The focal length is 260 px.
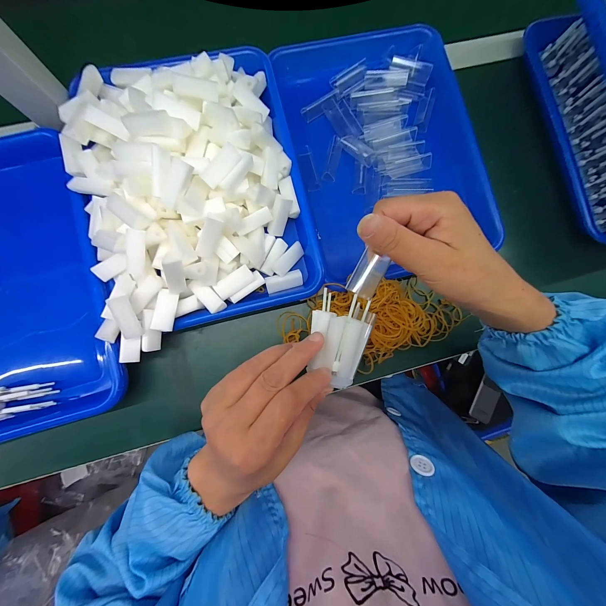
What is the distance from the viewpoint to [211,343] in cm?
32.4

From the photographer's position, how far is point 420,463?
0.234 m

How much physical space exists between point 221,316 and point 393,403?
0.286 m

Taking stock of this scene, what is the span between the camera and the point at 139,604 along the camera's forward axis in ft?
0.662

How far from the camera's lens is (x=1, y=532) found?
2.279 ft

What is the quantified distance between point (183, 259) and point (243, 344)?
4.97 inches

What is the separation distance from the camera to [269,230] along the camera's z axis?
0.314 meters

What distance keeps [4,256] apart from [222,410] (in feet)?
1.331

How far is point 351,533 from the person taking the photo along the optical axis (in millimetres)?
190

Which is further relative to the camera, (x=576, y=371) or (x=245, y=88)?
(x=245, y=88)

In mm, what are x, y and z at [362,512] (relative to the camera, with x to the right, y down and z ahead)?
(47, 167, 205)

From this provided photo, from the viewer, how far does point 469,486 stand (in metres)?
0.221

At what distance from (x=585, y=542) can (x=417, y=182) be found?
1.219 feet

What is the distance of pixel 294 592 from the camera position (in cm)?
16.5

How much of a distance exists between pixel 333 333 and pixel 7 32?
16.26 inches

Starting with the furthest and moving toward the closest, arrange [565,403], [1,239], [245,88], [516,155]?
[516,155]
[1,239]
[245,88]
[565,403]

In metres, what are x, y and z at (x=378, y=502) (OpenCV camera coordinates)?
(0.062, 0.163, 0.211)

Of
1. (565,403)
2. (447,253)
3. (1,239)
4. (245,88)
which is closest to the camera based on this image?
(447,253)

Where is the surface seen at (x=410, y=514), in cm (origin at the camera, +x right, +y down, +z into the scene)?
(8.4, 16.6, 20.1)

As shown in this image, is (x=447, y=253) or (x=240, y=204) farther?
(x=240, y=204)

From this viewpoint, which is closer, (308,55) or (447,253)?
(447,253)

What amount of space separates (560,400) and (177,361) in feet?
1.279

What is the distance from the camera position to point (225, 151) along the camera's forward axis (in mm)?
258
